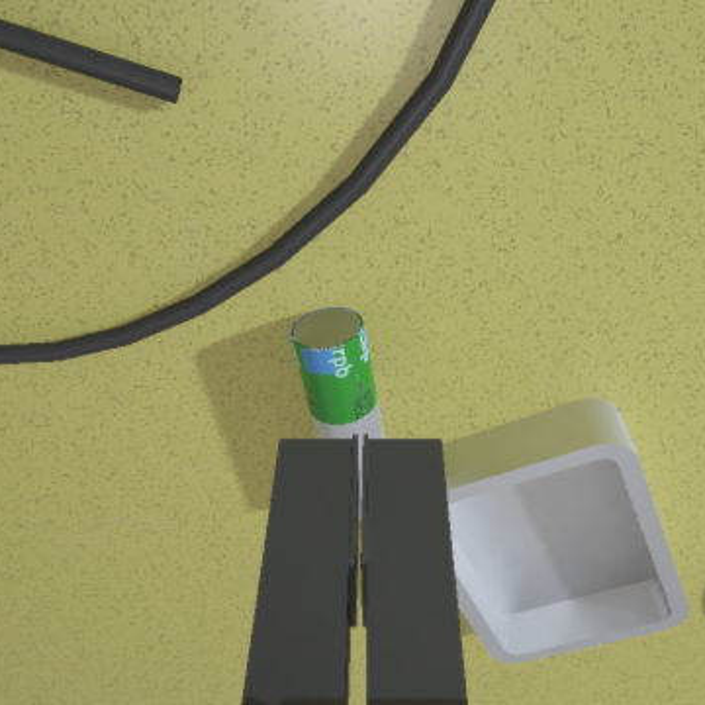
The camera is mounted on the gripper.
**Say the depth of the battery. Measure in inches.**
The camera is 7.7 inches from the battery.

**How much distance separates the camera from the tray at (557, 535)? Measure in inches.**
Close to 10.4 inches.

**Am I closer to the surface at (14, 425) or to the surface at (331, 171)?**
That would be the surface at (331, 171).

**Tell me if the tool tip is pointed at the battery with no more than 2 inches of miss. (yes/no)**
Yes.

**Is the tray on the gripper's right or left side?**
right

